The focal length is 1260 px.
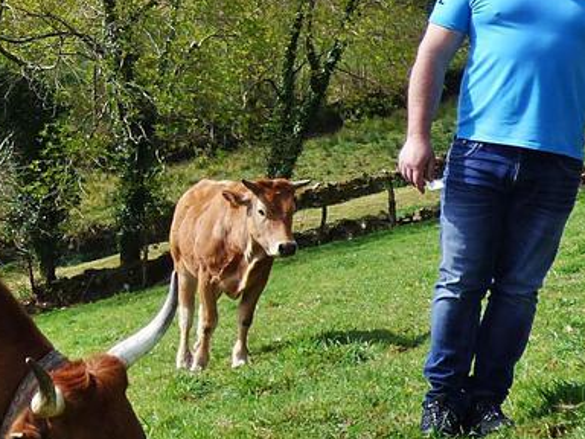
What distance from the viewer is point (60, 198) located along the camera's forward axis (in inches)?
1348

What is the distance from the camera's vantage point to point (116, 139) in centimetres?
3508

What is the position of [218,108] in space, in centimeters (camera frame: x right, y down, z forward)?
(-219, -324, 3720)

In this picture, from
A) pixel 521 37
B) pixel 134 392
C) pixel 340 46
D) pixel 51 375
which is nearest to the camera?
pixel 51 375

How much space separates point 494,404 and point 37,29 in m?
29.9

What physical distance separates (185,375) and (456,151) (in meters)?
6.52

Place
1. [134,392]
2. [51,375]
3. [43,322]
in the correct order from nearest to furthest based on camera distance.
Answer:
1. [51,375]
2. [134,392]
3. [43,322]

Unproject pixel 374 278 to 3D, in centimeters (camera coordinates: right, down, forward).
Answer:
(143, 107, 2352)

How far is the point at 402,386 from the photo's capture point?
29.9ft

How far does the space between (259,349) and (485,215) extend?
8836 millimetres

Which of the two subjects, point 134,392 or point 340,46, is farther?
point 340,46

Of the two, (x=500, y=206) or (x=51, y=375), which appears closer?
(x=51, y=375)

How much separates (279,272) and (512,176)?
2314cm

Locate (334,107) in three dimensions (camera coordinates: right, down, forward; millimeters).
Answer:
(1543, -4363, 50253)

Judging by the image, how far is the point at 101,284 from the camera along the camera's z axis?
34.9 metres

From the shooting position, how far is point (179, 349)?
15861 millimetres

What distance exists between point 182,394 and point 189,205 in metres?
5.05

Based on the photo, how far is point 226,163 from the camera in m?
45.2

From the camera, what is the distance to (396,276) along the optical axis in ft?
75.2

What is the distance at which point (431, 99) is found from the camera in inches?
261

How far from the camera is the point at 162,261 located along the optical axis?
3522 cm

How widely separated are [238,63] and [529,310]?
30.9 m

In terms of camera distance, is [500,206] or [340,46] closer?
[500,206]
